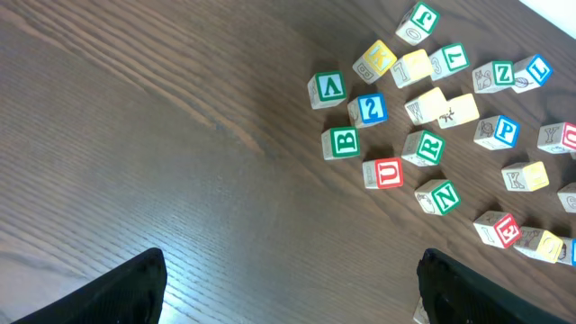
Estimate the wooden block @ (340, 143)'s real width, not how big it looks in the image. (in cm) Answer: about 3.7 centimeters
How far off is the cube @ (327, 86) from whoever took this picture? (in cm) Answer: about 29.9 centimeters
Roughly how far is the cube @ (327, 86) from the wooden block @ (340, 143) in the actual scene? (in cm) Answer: about 6.0 centimeters
